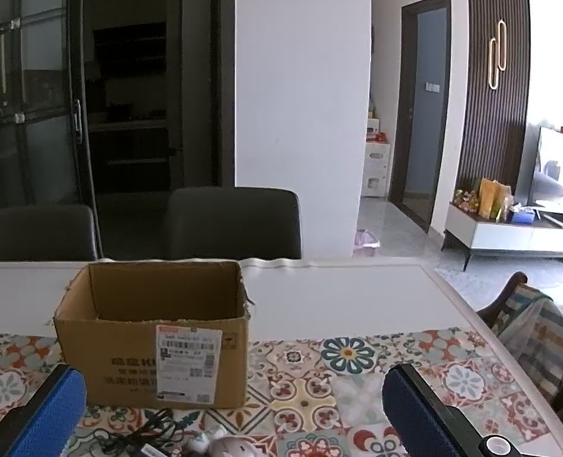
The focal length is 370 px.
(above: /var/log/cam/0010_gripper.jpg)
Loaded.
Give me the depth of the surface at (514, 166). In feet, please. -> About 8.8 ft.
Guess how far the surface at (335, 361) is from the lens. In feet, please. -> About 1.8 ft.
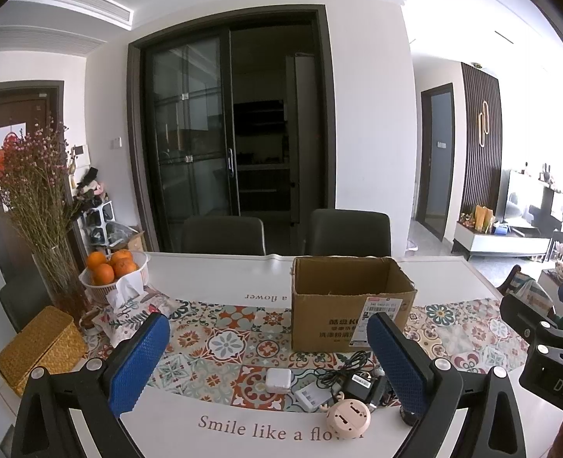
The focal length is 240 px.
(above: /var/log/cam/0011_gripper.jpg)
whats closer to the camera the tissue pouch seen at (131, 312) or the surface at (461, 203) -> The tissue pouch seen at (131, 312).
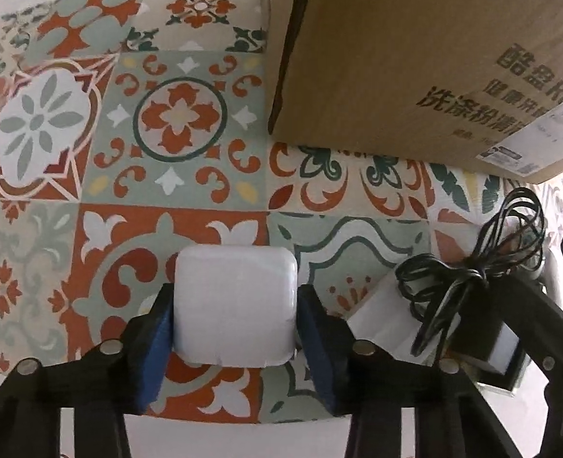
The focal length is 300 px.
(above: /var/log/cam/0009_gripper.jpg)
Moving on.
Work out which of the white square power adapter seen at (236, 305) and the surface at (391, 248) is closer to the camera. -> The white square power adapter seen at (236, 305).
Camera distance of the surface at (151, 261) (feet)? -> About 0.4 ft.
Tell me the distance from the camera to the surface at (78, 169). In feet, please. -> About 0.4 ft.
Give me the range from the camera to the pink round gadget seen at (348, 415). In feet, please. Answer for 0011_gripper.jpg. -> About 0.9 ft.
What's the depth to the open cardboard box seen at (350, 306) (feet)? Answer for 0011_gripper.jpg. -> About 1.3 ft.
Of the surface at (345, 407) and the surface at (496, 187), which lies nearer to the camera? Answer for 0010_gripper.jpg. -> The surface at (345, 407).
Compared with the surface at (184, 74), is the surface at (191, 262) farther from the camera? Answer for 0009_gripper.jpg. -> No.
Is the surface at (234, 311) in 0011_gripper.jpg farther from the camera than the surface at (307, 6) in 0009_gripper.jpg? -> Yes.
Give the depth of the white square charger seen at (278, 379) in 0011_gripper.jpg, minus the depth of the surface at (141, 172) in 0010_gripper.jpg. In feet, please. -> -10.0 ft.
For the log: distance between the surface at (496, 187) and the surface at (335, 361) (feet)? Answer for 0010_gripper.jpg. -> About 7.9 ft.
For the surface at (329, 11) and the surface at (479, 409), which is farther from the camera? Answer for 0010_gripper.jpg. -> The surface at (329, 11).
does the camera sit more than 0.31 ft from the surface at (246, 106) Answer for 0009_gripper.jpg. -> Yes.
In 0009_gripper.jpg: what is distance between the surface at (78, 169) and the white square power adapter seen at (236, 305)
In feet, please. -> About 0.4 ft.
